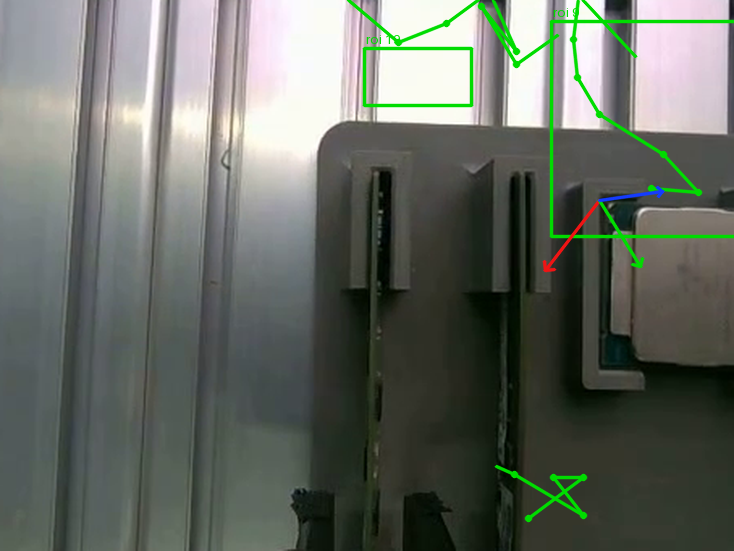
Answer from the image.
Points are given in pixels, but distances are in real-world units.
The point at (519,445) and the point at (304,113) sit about 11.2 cm from each other.
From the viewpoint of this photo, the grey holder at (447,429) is 18.3 cm away.
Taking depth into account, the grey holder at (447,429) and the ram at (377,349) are 3.7 cm apart.
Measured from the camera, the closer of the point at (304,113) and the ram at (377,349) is the ram at (377,349).
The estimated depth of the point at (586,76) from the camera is 19.9 cm.
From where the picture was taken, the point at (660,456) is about 18.7 cm away.
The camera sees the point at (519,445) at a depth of 17.0 cm.
